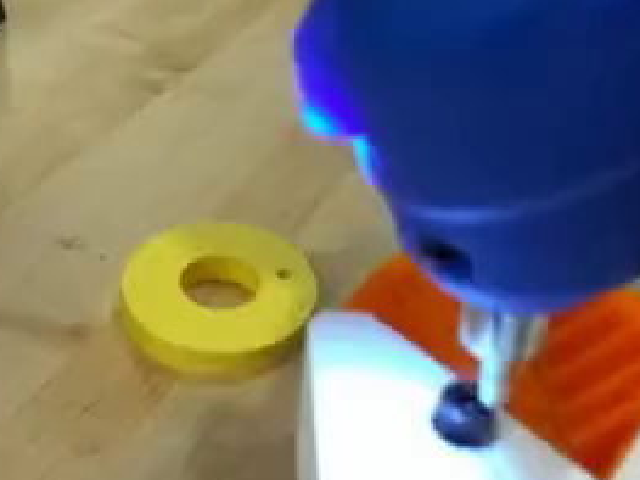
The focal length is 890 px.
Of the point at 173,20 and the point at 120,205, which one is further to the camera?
the point at 173,20

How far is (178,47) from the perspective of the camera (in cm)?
60.6

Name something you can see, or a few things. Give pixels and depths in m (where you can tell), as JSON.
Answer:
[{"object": "disc", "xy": [220, 293], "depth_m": 0.413}, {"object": "screwdriver", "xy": [543, 1]}, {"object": "small dark screw", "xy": [463, 412]}]

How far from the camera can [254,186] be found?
1.600 ft

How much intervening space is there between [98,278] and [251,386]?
9.6cm

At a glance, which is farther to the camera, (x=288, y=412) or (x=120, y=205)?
(x=120, y=205)

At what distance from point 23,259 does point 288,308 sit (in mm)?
133

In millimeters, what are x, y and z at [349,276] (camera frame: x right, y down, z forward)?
(14, 18, 437)

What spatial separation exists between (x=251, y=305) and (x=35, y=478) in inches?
4.52

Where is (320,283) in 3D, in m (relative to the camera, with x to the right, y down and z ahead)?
(0.000, 0.021, 0.430)

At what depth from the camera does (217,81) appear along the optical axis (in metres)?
0.575

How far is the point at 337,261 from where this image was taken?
44.5 centimetres

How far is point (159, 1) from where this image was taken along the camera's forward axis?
2.181 ft

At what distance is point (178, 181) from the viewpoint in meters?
0.484

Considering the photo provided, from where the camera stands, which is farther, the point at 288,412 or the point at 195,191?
the point at 195,191

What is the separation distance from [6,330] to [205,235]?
101 mm

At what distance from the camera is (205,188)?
480mm

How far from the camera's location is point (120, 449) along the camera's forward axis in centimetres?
34.0
